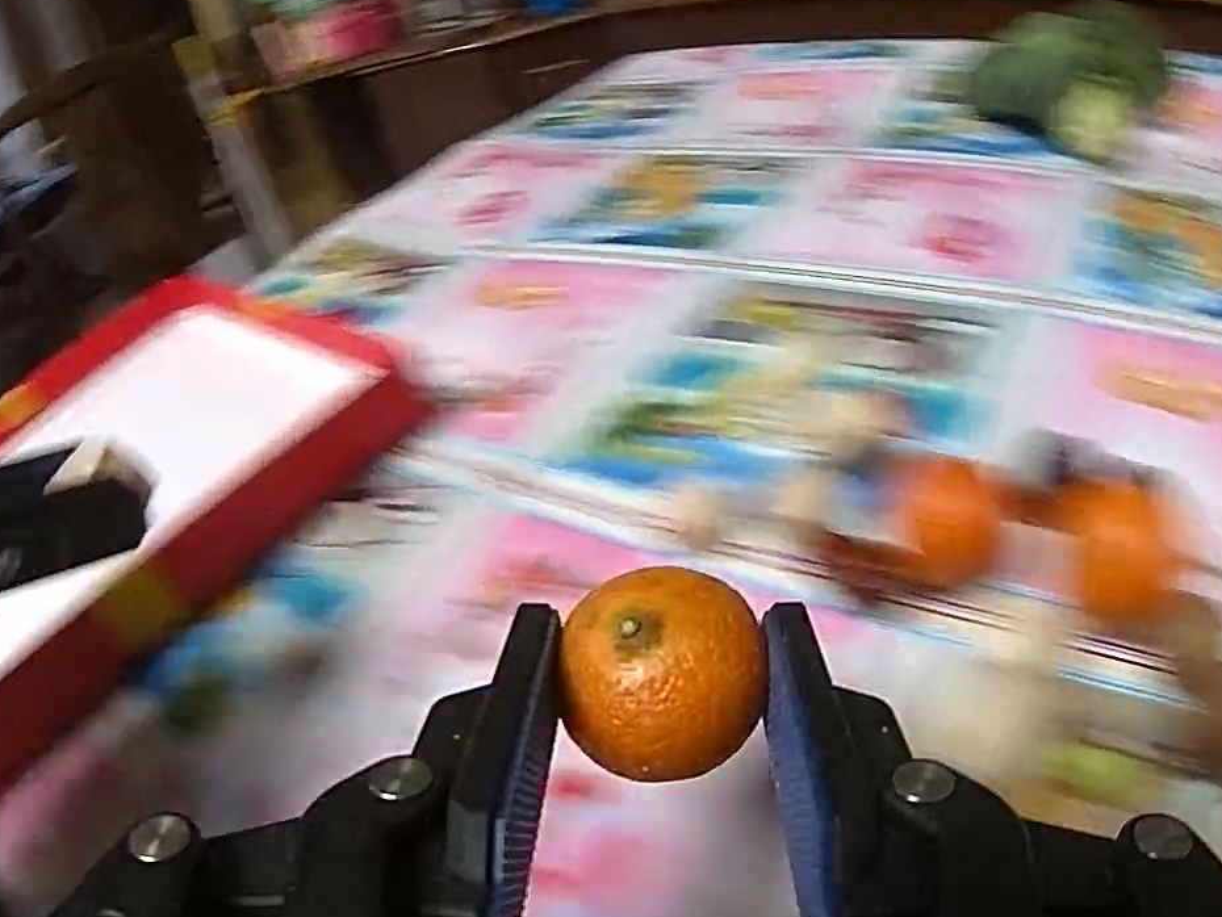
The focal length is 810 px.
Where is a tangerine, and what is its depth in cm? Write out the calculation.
Location: (660, 653)
Edge pixels: (662, 566), (662, 781)
Size in the image = 781 − 566 = 215 px
True size ≈ 3.0 cm
Distance = focal length × true size / size in the image = 810 × 3.0 / 215 = 11.3 cm
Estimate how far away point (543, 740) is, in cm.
9.5
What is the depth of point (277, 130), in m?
2.009
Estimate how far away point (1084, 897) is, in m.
0.060
